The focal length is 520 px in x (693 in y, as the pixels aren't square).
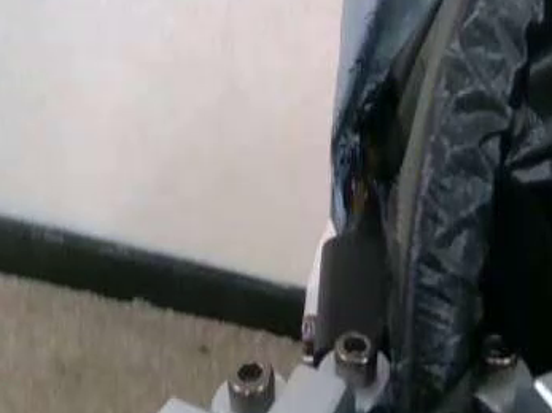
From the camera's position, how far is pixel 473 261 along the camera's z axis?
0.089 meters

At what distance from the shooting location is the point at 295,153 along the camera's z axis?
446 mm

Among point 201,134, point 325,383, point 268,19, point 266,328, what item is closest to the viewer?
point 325,383

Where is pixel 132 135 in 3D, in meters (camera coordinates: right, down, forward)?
(-0.121, -0.045, 0.466)

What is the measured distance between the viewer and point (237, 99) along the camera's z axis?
433mm

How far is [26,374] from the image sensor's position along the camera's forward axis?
48.3cm

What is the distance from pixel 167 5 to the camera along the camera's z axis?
408 mm

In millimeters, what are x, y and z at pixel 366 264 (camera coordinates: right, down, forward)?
(21, 10, 119)

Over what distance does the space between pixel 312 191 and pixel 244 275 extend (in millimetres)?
104

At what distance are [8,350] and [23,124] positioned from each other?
0.153 m

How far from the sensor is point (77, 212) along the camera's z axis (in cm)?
51.5

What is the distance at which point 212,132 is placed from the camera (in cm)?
45.1

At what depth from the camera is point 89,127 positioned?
0.470 m

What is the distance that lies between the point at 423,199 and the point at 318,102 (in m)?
0.339

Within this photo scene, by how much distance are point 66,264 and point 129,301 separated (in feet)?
0.213

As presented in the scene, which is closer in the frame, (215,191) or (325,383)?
(325,383)

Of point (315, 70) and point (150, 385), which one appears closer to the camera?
point (315, 70)

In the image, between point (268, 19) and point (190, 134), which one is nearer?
point (268, 19)

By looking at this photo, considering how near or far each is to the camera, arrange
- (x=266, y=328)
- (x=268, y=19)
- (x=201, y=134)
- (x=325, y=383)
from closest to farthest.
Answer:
(x=325, y=383), (x=268, y=19), (x=201, y=134), (x=266, y=328)

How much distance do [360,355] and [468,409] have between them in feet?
0.069

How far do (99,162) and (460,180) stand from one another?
439mm

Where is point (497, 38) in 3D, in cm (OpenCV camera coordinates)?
(3.9, -2.3, 8.8)

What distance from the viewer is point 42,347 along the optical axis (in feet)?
1.646
